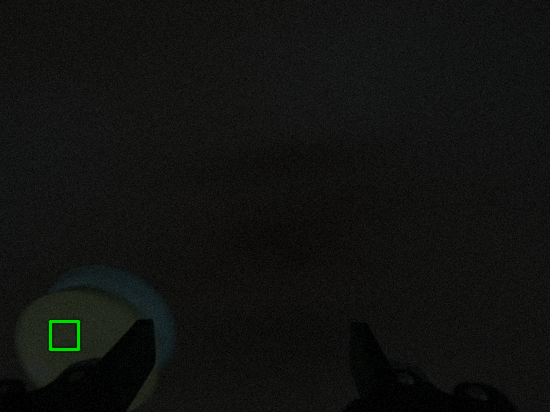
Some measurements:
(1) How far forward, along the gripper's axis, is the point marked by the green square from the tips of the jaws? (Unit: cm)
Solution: around 23.0 centimeters
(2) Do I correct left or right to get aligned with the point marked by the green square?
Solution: left
